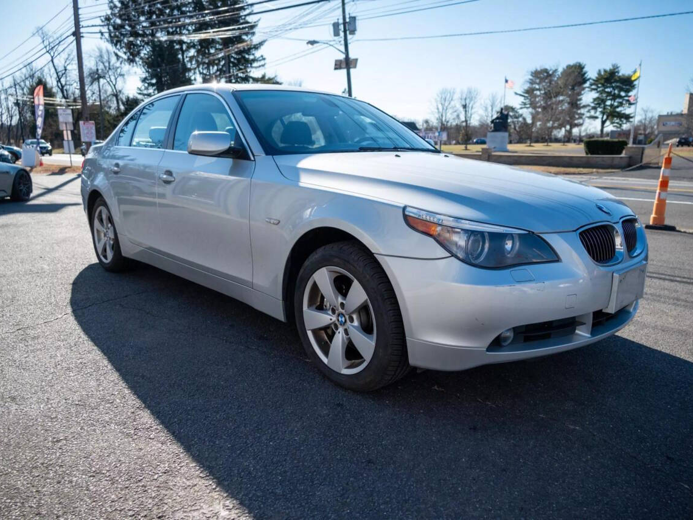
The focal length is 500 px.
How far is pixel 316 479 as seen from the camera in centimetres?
201

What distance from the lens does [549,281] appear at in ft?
7.23

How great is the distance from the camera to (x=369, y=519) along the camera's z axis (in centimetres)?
179

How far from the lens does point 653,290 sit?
450 centimetres

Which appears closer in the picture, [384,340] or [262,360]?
[384,340]

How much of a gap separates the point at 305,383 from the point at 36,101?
2517 cm

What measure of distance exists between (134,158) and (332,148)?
1.97 meters

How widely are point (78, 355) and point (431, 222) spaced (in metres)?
2.38

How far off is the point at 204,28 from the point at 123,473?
160 ft

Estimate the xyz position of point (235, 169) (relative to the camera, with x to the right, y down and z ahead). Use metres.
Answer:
(-0.70, -0.57, 3.18)

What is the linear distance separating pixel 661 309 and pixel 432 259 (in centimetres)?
285

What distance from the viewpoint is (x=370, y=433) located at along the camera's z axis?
2.32 metres

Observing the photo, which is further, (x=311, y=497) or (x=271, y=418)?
(x=271, y=418)

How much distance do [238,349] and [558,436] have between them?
1928 millimetres

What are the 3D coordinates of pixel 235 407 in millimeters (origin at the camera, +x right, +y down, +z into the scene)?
(-558, 745, 2548)

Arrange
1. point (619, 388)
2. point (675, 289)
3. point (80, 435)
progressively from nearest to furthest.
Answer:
point (80, 435) < point (619, 388) < point (675, 289)

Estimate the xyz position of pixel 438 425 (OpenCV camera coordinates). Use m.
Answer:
(0.44, 0.78, 2.39)

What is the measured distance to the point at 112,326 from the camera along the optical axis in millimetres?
3653

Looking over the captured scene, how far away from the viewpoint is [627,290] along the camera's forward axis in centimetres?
256

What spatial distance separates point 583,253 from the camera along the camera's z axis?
7.67ft

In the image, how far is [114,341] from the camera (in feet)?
11.1

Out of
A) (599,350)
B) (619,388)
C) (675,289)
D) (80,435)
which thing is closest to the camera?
(80,435)
